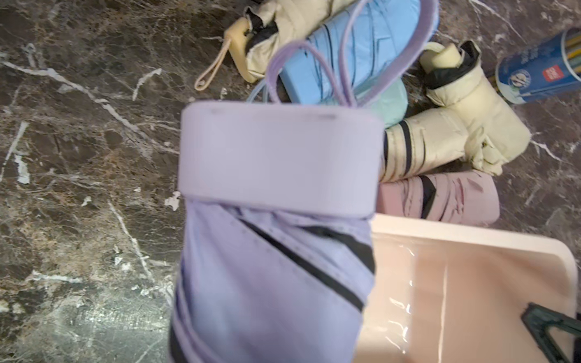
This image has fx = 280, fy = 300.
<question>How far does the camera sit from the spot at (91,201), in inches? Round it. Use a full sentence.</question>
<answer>The camera is separated from the spot at (91,201) by 10 inches.</answer>
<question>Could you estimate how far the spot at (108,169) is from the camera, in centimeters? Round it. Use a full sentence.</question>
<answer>Looking through the camera, the spot at (108,169) is about 25 centimeters away.</answer>
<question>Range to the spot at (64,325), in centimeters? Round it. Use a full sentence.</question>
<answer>Along the camera's viewing axis, the spot at (64,325) is 23 centimeters out.</answer>
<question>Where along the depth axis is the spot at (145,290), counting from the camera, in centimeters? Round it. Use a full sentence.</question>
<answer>The spot at (145,290) sits 26 centimeters from the camera.</answer>
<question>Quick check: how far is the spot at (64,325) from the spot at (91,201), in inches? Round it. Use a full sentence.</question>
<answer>The Euclidean distance from the spot at (64,325) to the spot at (91,201) measures 4 inches.</answer>
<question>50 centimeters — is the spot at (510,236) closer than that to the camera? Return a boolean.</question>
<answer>True</answer>
